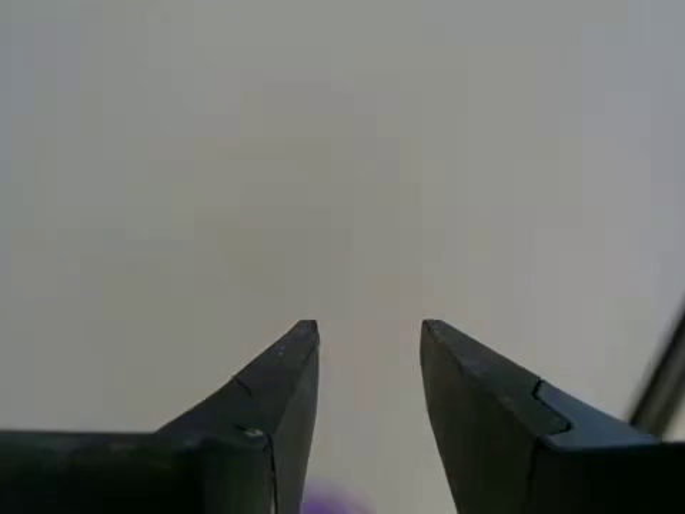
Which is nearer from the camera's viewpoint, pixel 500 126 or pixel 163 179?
pixel 163 179

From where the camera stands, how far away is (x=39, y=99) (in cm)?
14.4

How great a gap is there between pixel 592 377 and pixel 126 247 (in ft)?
0.726

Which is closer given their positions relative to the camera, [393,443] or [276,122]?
[276,122]

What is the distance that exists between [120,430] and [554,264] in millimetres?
196

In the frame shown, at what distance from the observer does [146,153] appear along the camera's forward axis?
0.514 feet

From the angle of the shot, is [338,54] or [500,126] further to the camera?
[500,126]

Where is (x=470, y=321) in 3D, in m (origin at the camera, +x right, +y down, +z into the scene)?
(0.056, 0.029, 0.207)

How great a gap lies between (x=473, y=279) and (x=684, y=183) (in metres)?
0.123

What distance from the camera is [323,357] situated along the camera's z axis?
18.7 centimetres

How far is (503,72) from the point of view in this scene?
0.197 meters

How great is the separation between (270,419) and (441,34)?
17.3 centimetres

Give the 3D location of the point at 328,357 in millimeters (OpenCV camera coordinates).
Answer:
(-6, 41, 188)

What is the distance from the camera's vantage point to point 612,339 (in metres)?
0.234

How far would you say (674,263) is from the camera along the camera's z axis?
0.240 m

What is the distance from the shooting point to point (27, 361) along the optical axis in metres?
0.153

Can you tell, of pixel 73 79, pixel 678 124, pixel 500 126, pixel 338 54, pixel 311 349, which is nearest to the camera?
pixel 311 349

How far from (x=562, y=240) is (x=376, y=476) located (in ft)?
0.443

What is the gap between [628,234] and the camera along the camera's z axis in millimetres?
229

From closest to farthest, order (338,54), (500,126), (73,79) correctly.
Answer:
(73,79)
(338,54)
(500,126)

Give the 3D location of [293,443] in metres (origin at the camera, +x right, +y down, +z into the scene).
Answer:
(-0.008, 0.029, 0.072)

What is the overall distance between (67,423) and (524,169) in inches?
8.20

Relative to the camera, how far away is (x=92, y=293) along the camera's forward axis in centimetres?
15.7
